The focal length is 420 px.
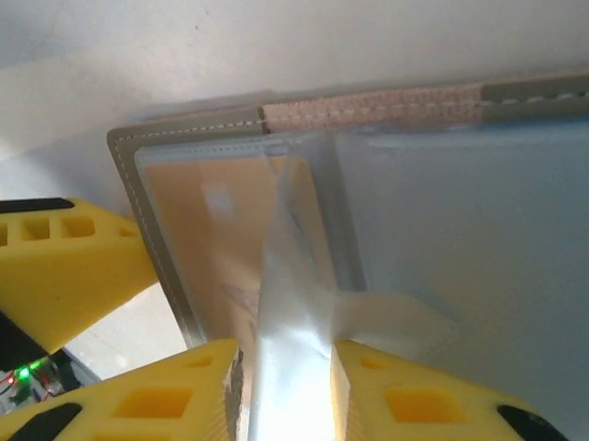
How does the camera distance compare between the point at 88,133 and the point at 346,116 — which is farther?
the point at 88,133

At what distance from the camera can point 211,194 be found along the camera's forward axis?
105mm

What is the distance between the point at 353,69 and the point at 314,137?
1.6cm

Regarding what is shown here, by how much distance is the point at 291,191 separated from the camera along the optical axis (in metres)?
0.090

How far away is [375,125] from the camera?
7.7cm

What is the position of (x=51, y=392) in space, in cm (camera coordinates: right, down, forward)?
(-20.2, 14.2, 34.5)

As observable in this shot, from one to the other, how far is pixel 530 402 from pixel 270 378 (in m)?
0.058

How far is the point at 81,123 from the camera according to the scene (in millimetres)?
139

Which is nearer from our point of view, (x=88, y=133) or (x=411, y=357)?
(x=411, y=357)

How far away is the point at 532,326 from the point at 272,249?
0.054 meters

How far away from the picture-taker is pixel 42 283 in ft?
0.420

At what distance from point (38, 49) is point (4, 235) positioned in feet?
0.202

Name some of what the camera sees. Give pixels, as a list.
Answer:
- raised clear sleeve leaf [288,305]

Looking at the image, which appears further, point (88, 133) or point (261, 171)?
point (88, 133)

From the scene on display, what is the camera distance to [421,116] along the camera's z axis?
2.83 inches

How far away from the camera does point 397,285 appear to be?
0.089m

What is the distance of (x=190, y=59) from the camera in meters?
0.096

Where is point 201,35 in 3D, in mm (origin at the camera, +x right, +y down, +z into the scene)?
(-21, -41, 91)
